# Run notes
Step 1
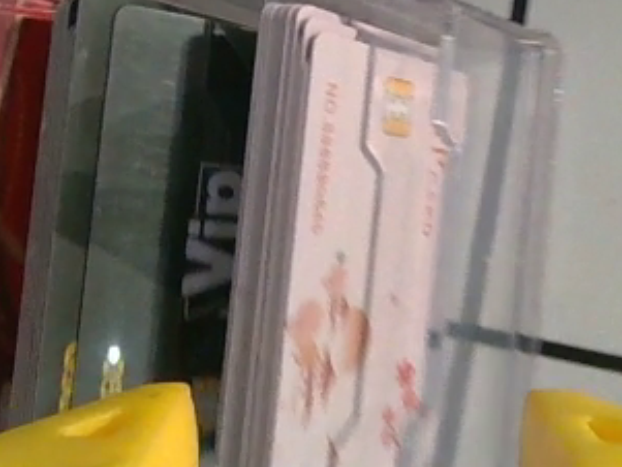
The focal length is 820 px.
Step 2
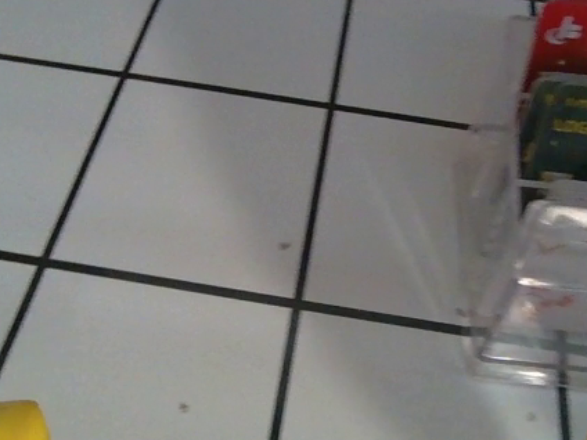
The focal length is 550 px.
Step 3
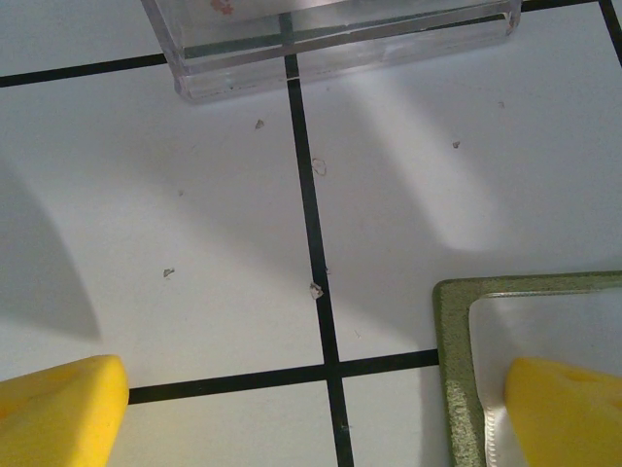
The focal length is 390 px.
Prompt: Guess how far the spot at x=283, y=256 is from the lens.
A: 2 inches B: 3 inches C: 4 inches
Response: C: 4 inches

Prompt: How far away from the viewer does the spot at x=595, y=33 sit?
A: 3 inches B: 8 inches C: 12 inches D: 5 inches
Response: D: 5 inches

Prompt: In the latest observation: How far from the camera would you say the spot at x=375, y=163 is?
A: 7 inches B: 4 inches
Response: B: 4 inches

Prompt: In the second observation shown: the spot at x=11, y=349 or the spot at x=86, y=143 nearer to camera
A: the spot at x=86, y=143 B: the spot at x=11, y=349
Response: B: the spot at x=11, y=349

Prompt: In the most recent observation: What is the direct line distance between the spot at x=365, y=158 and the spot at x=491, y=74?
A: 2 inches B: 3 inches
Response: A: 2 inches

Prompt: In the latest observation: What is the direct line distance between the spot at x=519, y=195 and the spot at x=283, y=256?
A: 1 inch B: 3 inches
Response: B: 3 inches

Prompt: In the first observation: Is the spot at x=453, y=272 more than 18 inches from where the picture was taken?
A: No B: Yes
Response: A: No

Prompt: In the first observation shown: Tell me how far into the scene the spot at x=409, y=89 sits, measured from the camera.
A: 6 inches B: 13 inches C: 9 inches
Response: A: 6 inches

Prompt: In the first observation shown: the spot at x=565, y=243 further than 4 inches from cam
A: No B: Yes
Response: B: Yes

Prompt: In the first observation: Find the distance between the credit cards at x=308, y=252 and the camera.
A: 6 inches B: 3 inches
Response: A: 6 inches

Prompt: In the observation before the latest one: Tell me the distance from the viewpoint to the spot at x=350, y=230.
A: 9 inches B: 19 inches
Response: A: 9 inches

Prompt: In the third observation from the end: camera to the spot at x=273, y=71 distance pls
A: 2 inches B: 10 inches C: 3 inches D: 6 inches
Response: D: 6 inches

